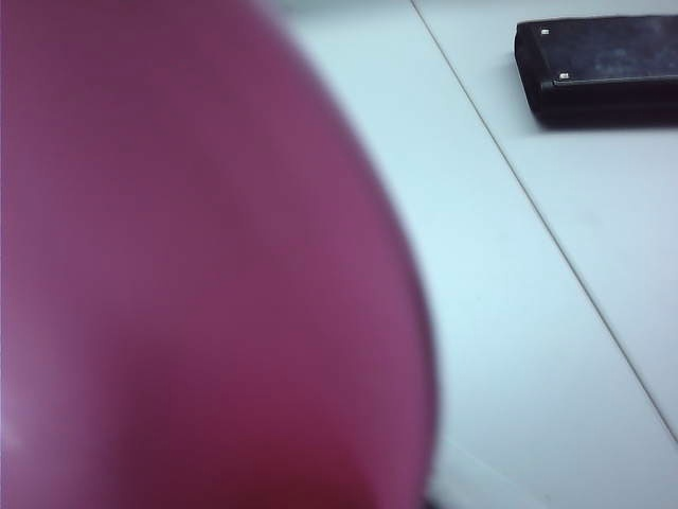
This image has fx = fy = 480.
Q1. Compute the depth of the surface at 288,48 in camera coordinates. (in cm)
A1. approximately 37.9 centimeters

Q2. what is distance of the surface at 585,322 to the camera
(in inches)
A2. approximately 9.4 inches

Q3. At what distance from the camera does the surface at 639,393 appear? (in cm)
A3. approximately 21.8 centimeters

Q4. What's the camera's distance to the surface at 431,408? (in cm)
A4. approximately 21.7 centimeters

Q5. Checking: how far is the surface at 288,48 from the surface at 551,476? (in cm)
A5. approximately 33.6 centimeters

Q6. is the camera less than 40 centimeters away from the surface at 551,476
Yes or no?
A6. yes

